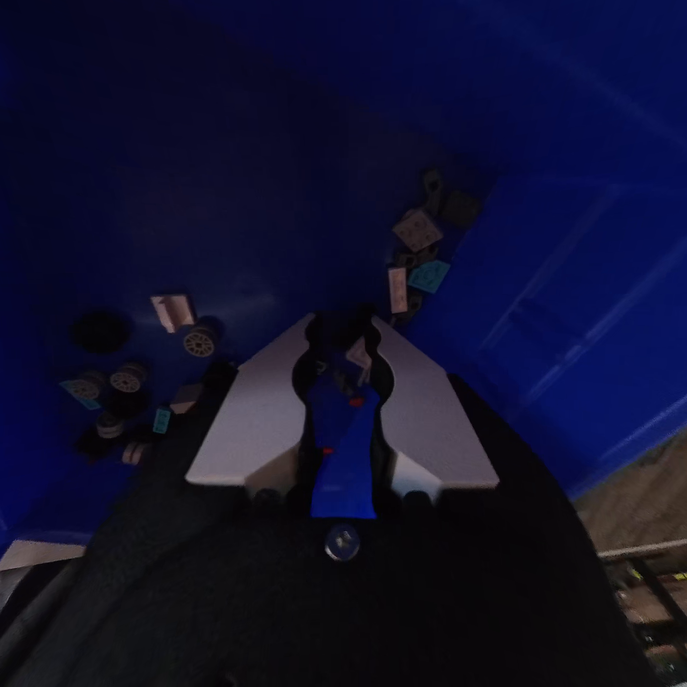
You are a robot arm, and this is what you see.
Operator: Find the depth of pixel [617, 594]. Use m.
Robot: 2.890 m.
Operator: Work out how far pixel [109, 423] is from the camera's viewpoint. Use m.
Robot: 0.175 m.
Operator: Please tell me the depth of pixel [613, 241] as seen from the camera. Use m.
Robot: 0.080 m.
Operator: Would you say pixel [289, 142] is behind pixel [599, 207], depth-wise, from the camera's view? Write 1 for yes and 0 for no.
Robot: 1
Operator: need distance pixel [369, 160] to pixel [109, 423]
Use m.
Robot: 0.204 m.
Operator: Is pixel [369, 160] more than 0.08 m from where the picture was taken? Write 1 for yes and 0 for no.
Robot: 1
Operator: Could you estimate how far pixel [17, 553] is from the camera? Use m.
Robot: 0.296 m.
